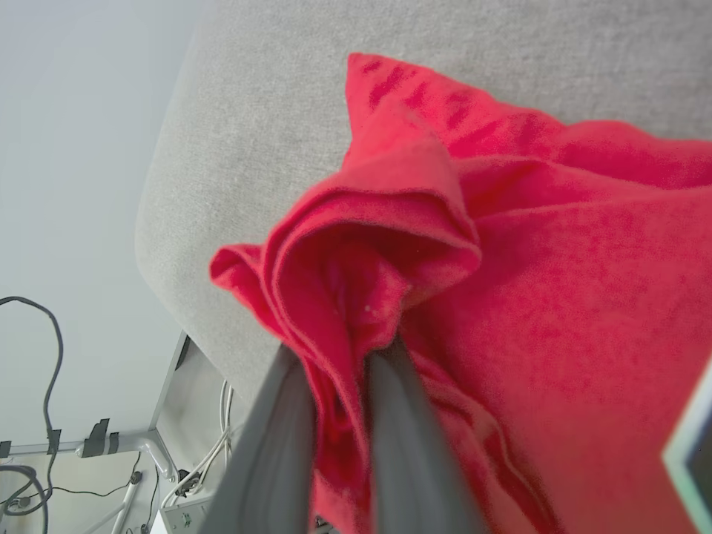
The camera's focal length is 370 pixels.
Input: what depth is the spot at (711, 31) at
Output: 9.8 cm.
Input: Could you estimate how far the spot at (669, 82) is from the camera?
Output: 10.4 cm.
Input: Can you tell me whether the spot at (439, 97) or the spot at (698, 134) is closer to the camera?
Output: The spot at (698, 134).
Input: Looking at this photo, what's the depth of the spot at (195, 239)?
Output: 29.9 cm.
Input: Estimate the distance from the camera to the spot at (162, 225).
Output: 35.6 cm.
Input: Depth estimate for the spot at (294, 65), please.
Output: 23.7 cm.
